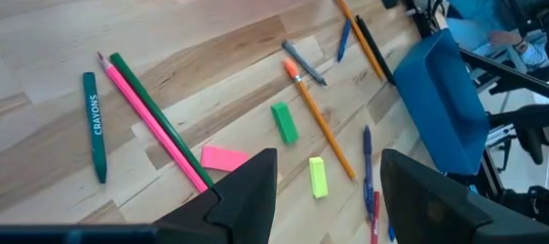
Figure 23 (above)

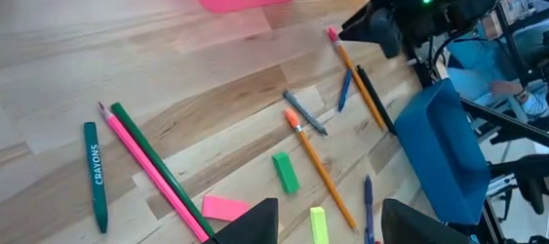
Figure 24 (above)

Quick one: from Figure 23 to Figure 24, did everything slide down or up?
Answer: down
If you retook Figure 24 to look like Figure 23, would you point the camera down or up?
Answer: down
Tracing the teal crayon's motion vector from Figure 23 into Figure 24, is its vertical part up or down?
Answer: down
